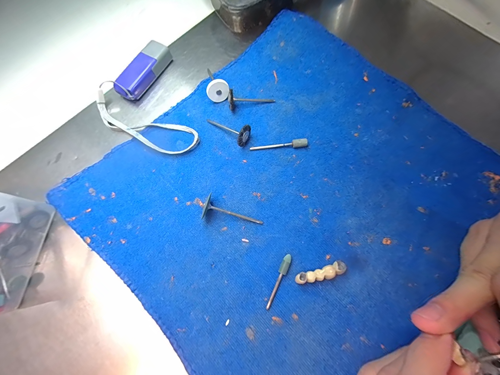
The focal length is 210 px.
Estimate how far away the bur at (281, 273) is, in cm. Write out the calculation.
Endpoints: (289, 253), (267, 310)
Real span ≈ 4.5 cm
Apparent span = √((289 - 267)² + (310 - 253)²) = 61 px
Distance from the camera = focal length × real span / apparent span = 210 × 4.5 / 61 = 15.5 cm
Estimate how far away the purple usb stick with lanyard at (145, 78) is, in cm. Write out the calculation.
Endpoints: (150, 41), (187, 152)
Real span ≈ 10.4 cm
Apparent span = √((187 - 150)² + (152 - 41)²) = 117 px
Distance from the camera = focal length × real span / apparent span = 210 × 10.4 / 117 = 18.7 cm
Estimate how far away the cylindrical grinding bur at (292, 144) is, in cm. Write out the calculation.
Endpoints: (249, 148), (308, 142)
Real span ≈ 5.1 cm
Apparent span = √((308 - 249)² + (148 - 142)²) = 59 px
Distance from the camera = focal length × real span / apparent span = 210 × 5.1 / 59 = 18.2 cm
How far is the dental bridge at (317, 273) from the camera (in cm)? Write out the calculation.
Endpoints: (295, 282), (346, 265)
Real span ≈ 3.9 cm
Apparent span = √((346 - 295)² + (282 - 265)²) = 54 px
Distance from the camera = focal length × real span / apparent span = 210 × 3.9 / 54 = 15.2 cm
